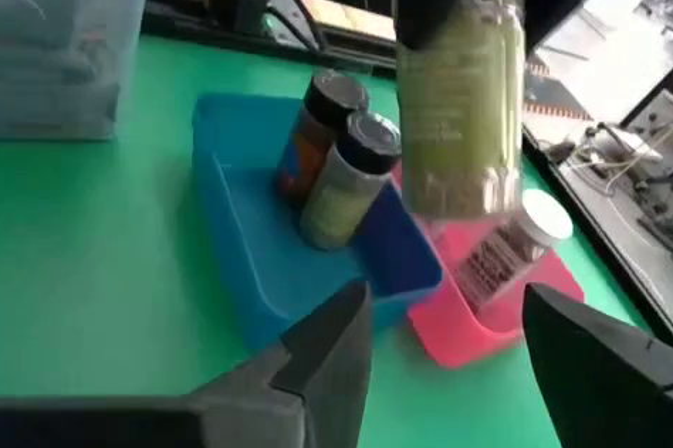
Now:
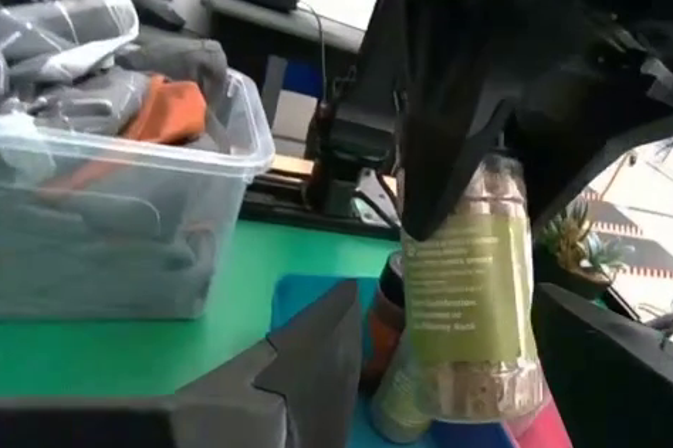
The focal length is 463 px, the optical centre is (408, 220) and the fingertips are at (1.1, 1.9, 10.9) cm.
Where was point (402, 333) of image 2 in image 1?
[329, 151]
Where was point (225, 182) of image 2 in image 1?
out of view
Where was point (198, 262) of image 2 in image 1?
[99, 76]
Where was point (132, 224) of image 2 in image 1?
[12, 25]
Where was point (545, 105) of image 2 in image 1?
out of view
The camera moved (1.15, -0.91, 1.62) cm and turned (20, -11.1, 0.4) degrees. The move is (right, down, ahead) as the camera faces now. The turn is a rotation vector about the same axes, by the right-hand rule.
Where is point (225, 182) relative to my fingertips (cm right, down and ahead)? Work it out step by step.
Match in image 1: out of view, so can't triangulate
Estimated depth ≈ 28.5 cm
Right of the camera = (x − centre x) × depth / focal length = (225 − 408) × 28.5 / 463 = -11.3 cm
Down from the camera = (y − centre y) × depth / focal length = (182 − 220) × 28.5 / 463 = -2.3 cm
Offset = (right, down, depth) − fingertips = (-11.3, -2.3, 28.5) − (1.1, 1.9, 10.9) = (-12.4, -4.2, 17.6) cm
Is that point where the fingertips would close? no
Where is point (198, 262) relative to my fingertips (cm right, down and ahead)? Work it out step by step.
Match in image 1: (99, 76)
Lens distortion: small
Without the rotation = (99, 76) rotated by (-20, 11.1, -0.4) degrees = (224, 250)
Shift in x = 224 − 198 = 26 px
Pixels from centre = 224 − 408 = -184 px
Depth = (focal length × move right − pixels from centre × move ahead) / shift = (463 × 1.15 − (-184) × 1.62) / 26 = (532.45 − (-298.08)) / 26 = 830.53 / 26 = 31.9 cm
Right of the camera ≈ -14.6 cm
Down from the camera ≈ 3.0 cm
Offset = (right, down, depth) − fingertips = (-14.6, 3.0, 31.9) − (1.1, 1.9, 10.9) = (-15.7, 1.1, 21.0) cm
Is that point where the fingertips would close? no
